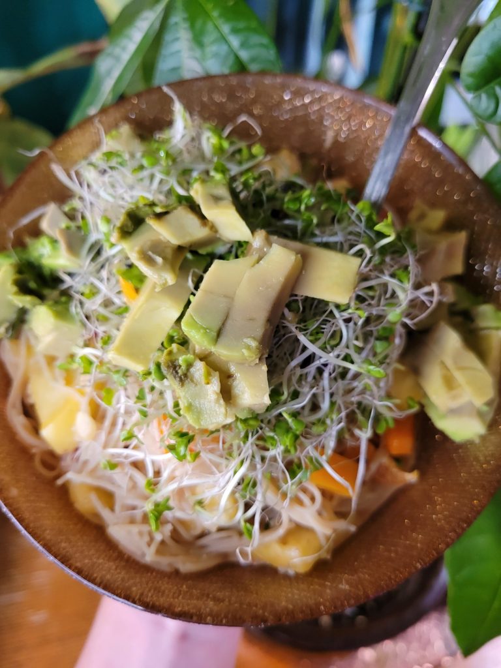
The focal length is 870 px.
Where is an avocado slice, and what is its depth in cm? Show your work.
Location: (258, 306)
Edges: (230, 361), (288, 249)
Apparent size = sqrt((288 - 230)**2 + (361 - 249)**2) = 126 px
Real size ~ 3.6 cm
Depth = focal length * real size / apparent size = 870 * 3.6 / 126 = 24.9 cm
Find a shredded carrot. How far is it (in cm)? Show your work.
Location: (400, 438)
Edges: (391, 455), (411, 415)
Apparent size = sqrt((411 - 391)**2 + (455 - 415)**2) = 45 px
Real size ~ 1.5 cm
Depth = focal length * real size / apparent size = 870 * 1.5 / 45 = 29.0 cm
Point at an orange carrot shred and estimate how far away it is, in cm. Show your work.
Location: (340, 470)
Edges: (314, 484), (357, 465)
Apparent size = sqrt((357 - 314)**2 + (484 - 465)**2) = 47 px
Real size ~ 1.5 cm
Depth = focal length * real size / apparent size = 870 * 1.5 / 47 = 27.8 cm
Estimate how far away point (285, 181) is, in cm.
29.6
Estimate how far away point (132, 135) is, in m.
0.309
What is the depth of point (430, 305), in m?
0.284
